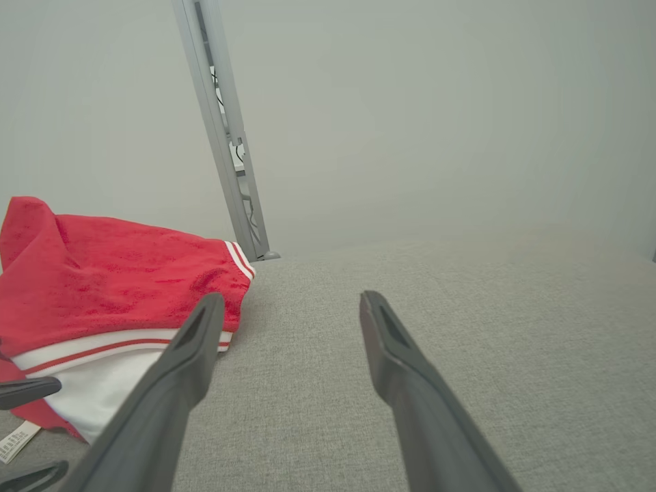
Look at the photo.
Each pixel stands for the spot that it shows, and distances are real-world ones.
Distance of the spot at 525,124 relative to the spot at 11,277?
82.0cm.

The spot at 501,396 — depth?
21.8cm.

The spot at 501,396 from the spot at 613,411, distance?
5.9cm.

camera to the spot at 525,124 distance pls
71.0cm.

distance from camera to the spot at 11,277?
20.7cm.

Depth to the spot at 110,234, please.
26.9cm.

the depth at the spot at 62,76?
59.5cm.

